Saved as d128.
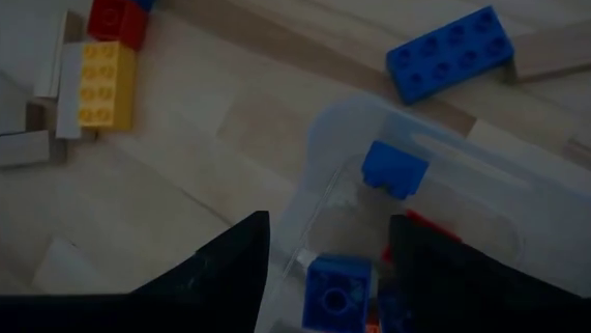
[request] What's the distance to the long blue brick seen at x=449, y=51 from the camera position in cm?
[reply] Approx. 19.2 cm.
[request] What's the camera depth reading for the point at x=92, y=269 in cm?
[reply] Approx. 26.5 cm.
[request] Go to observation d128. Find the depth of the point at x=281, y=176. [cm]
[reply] Approx. 23.3 cm.
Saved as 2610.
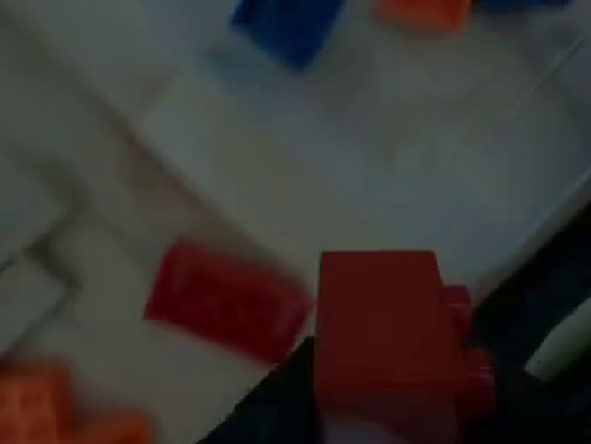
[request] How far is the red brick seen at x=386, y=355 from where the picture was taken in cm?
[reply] Approx. 8.6 cm.
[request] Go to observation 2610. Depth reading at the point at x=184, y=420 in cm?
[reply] Approx. 28.0 cm.
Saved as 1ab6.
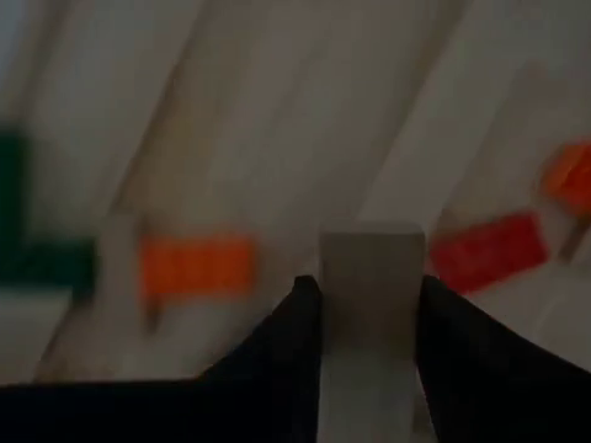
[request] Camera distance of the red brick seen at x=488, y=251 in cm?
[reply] Approx. 21.8 cm.
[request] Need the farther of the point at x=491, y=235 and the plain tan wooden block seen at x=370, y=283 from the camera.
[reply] The point at x=491, y=235.
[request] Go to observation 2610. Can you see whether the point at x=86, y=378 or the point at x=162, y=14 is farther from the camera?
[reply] The point at x=86, y=378.
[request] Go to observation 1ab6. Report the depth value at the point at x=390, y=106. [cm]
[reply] Approx. 23.4 cm.
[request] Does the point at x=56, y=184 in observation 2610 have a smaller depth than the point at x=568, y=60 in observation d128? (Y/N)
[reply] N.
